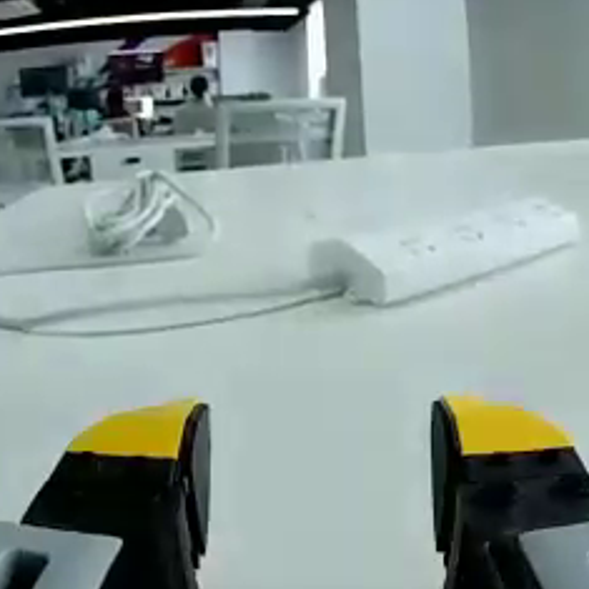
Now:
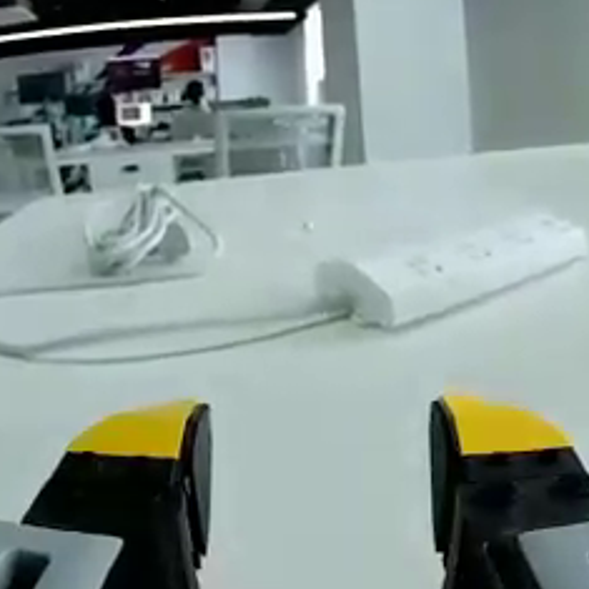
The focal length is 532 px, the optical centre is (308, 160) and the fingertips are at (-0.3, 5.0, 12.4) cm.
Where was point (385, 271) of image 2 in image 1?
[379, 249]
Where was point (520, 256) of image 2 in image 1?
[512, 239]
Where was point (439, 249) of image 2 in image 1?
[432, 230]
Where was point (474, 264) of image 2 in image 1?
[467, 245]
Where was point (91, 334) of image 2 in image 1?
[89, 308]
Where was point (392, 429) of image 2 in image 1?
[388, 409]
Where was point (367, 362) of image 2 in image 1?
[361, 338]
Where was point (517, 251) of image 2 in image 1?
[509, 234]
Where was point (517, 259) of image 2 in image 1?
[509, 241]
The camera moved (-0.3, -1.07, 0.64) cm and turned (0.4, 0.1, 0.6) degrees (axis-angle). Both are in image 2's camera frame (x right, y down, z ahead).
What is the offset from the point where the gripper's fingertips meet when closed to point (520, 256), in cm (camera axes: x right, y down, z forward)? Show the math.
Match in image 1: (512, 239)
Lens distortion: too large to triangulate
Depth by eye: about 34.4 cm
Right of the camera: about 14.7 cm
Down from the camera: about 6.7 cm
From the fingertips = (right, down, depth) - fingertips = (14.7, 6.7, 34.4) - (-0.3, 5.0, 12.4) = (15.0, 1.7, 22.0) cm
Is that point where the fingertips would close? no
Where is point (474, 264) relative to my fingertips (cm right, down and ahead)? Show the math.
Match in image 1: (467, 245)
Lens distortion: too large to triangulate
Depth by eye: about 32.5 cm
Right of the camera: about 10.7 cm
Down from the camera: about 6.7 cm
From the fingertips = (right, down, depth) - fingertips = (10.7, 6.7, 32.5) - (-0.3, 5.0, 12.4) = (11.0, 1.7, 20.1) cm
Is that point where the fingertips would close? no
